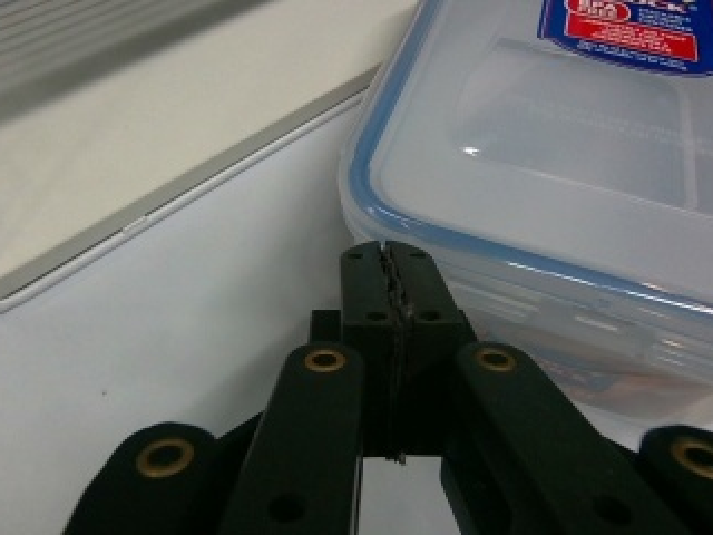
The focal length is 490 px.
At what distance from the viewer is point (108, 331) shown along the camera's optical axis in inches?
6.26

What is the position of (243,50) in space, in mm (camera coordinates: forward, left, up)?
(221, 52, 100)

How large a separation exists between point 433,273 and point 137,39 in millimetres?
206

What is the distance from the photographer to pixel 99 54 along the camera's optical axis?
214 mm

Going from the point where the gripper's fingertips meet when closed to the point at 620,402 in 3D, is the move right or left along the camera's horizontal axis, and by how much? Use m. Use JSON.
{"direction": "right", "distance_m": 0.075}

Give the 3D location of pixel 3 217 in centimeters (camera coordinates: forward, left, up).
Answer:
(16.5, 12.5, 1.8)

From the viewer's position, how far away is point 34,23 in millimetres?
225

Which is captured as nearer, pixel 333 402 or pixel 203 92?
pixel 333 402

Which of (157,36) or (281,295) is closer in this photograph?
(281,295)

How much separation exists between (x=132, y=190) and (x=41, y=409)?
3.12 inches

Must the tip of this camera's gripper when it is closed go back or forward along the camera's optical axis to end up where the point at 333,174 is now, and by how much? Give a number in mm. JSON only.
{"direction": "forward", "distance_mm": 87}

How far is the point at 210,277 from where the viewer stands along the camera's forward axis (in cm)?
17.2

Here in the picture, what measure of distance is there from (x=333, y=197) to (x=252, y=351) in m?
0.071

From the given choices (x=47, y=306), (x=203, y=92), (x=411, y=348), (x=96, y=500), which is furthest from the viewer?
(x=203, y=92)

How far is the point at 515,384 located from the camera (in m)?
0.070

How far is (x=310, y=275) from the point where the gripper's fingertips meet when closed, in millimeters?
67

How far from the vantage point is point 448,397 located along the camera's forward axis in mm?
79

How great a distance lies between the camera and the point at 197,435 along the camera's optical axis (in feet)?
0.198

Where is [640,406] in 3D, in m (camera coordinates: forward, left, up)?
(0.149, -0.086, -0.042)

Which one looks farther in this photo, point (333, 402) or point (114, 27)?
point (114, 27)

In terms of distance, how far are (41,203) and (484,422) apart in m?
0.173

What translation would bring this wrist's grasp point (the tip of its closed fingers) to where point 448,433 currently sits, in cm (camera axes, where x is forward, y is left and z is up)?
(-3.4, -1.0, -2.0)

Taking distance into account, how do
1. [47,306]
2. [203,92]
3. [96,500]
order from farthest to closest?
[203,92] > [47,306] > [96,500]

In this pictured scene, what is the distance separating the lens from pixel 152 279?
170 mm

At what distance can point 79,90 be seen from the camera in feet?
0.660

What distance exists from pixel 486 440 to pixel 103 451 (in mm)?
122

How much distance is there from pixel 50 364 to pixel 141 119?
0.335 feet
